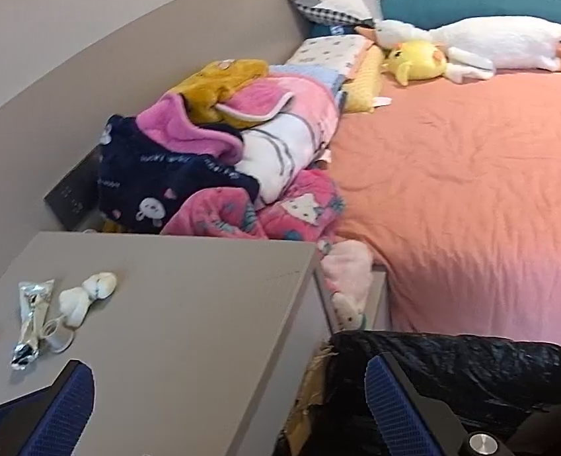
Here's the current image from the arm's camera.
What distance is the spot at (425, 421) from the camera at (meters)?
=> 0.086 meters
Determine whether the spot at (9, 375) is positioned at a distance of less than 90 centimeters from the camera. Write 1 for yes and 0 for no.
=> 1
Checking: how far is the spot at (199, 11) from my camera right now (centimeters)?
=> 100.7 centimeters
